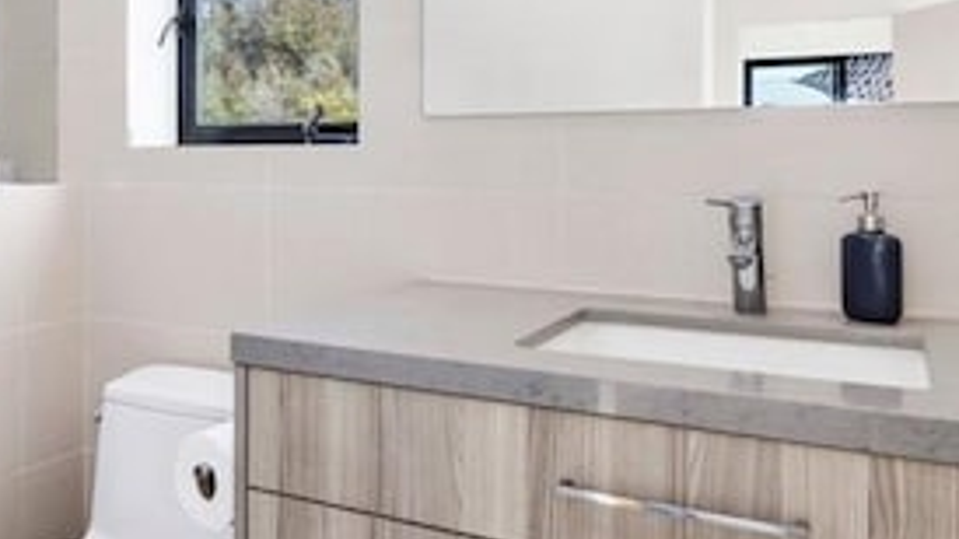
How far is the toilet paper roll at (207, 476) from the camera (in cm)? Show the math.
Edges: (211, 425), (211, 530)
True size ≈ 18.5 cm
Size in pixels = 530 − 425 = 105 px
Focal length ≈ 940 px
Depth = focal length × true size / size in pixels = 940 × 18.5 / 105 = 165.6 cm
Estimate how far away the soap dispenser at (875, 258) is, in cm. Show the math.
Edges: (871, 190), (871, 325)
True size ≈ 18.9 cm
Size in pixels = 325 − 190 = 135 px
Depth = focal length × true size / size in pixels = 940 × 18.9 / 135 = 131.6 cm
